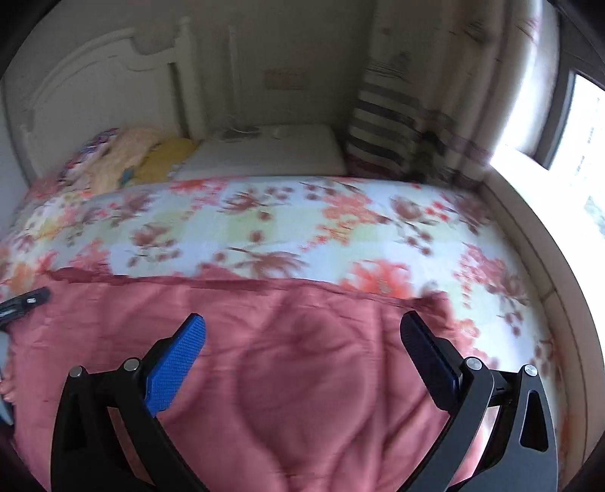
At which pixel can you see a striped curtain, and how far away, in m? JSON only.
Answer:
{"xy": [408, 125], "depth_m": 0.515}

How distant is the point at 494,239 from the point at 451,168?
149 mm

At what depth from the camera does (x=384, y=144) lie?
24.51 inches

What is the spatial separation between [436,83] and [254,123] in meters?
0.753

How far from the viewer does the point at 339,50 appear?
657mm

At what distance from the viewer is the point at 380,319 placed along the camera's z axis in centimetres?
16.5

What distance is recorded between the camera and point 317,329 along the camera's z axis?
6.21 inches

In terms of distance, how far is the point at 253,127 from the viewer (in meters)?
0.861

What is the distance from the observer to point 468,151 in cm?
29.1

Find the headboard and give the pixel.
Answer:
[94,94]

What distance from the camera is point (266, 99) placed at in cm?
81.3

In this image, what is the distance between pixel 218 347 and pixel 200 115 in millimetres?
987

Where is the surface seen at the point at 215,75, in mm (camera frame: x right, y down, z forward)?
(-364, -712, 708)

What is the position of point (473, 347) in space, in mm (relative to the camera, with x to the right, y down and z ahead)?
(160, 93, 163)

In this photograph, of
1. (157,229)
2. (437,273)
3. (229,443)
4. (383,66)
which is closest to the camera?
(229,443)

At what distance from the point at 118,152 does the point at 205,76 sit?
1.545ft

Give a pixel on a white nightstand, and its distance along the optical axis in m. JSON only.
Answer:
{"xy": [272, 151], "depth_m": 0.718}

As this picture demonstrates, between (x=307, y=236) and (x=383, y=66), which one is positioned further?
(x=383, y=66)

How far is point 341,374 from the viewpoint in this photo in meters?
0.136

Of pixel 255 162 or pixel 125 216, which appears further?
pixel 255 162
